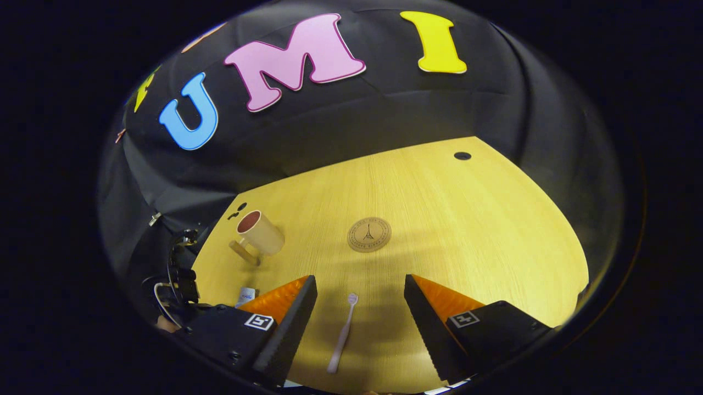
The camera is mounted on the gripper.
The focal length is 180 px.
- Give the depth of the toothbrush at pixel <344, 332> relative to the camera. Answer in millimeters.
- approx. 190 mm
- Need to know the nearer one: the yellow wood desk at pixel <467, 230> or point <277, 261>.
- the yellow wood desk at pixel <467, 230>
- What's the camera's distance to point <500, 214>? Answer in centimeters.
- approx. 25.0 cm
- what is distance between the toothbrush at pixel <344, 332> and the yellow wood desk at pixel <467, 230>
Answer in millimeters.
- approx. 278 mm
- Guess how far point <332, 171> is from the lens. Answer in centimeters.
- approx. 59.4 cm
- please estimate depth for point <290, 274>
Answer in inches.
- approx. 12.3 in
